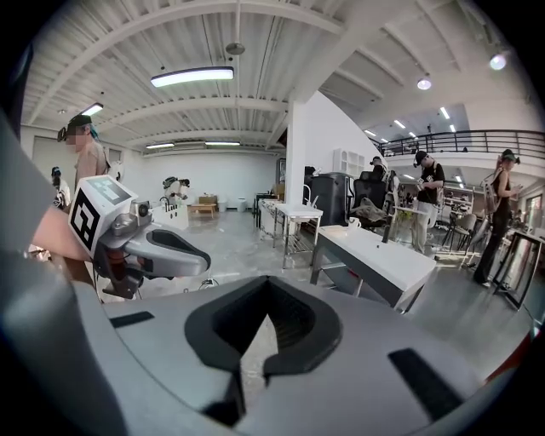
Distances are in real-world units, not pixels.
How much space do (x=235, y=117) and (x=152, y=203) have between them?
5.10 metres

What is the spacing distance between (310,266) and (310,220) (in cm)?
82.2

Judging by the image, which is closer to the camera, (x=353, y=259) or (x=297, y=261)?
(x=353, y=259)

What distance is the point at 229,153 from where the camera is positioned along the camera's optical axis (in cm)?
514.5

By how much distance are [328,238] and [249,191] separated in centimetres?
508.2

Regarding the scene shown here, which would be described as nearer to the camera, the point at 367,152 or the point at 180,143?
the point at 367,152

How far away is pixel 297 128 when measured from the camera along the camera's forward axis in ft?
6.43

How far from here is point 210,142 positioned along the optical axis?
3.89m

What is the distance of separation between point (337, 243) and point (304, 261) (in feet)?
4.23

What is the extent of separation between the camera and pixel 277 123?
9.864ft

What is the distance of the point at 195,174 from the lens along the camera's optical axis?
16.411 ft

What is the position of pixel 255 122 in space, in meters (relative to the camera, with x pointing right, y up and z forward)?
(-0.409, 2.626, 3.203)

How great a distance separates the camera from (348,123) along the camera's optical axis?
3.03 metres

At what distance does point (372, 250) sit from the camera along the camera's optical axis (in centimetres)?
62.8

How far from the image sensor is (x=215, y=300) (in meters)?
0.06

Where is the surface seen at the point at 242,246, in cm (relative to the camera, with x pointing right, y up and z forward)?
(-49.8, -58.7, 229.5)

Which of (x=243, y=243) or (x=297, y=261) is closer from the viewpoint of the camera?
(x=297, y=261)
